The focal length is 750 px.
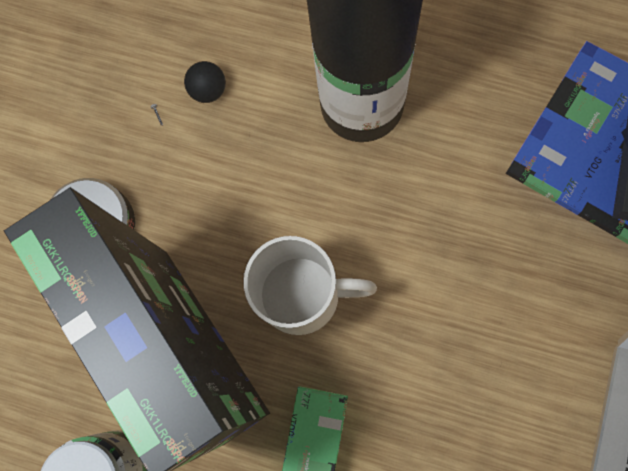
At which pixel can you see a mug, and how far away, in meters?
(297,285), 0.750 meters

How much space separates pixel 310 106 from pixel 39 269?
376 millimetres

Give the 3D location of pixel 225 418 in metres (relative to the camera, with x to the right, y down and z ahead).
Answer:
(-0.059, 0.123, 0.504)

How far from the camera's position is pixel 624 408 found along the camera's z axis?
0.70 metres

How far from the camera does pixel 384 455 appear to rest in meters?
0.72

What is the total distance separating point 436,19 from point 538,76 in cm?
12.3

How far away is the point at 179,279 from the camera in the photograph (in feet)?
2.38

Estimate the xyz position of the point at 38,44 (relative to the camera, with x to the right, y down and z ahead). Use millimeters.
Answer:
(-300, -208, 820)

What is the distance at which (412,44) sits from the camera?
1.984 ft

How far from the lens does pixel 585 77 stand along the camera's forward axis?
76.5cm

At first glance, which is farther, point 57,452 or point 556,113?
point 556,113

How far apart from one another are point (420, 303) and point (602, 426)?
0.666ft

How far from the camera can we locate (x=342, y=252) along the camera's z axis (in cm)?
75.8

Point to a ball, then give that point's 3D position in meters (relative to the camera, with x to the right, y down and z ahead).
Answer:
[204,82], at (-0.110, -0.154, 0.757)

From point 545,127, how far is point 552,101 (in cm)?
2.9

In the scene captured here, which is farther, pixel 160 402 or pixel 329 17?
pixel 329 17

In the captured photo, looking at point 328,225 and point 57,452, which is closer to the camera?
point 57,452

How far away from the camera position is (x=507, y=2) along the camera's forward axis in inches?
31.47

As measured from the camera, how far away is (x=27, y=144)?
799 mm

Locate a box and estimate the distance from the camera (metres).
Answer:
(136, 332), 0.487 metres
